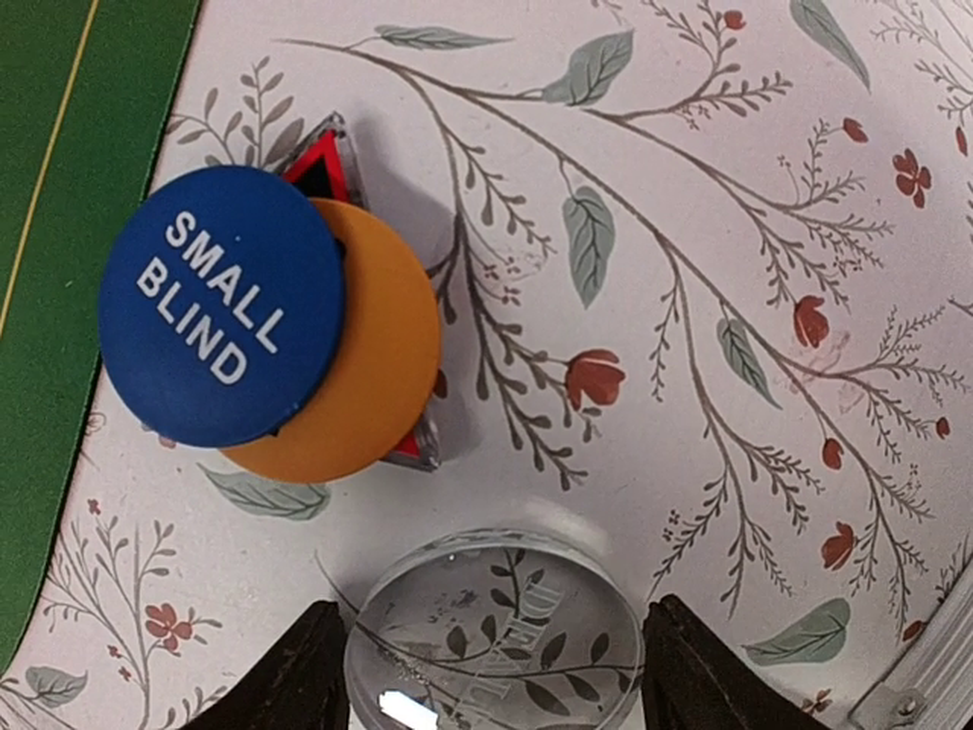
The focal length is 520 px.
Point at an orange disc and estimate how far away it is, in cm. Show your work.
Location: (382, 382)
Edges: (305, 482), (395, 233)
Span in the image = √((395 - 305)² + (482 - 233)²) = 265 px
Actual span ≈ 4.4 cm
Depth = focal length × actual span / span in the image = 520 × 4.4 / 265 = 8.6 cm
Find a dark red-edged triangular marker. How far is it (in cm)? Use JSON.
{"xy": [321, 157], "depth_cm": 8.5}
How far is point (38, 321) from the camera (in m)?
0.089
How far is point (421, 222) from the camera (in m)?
0.096
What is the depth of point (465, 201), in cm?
9.6
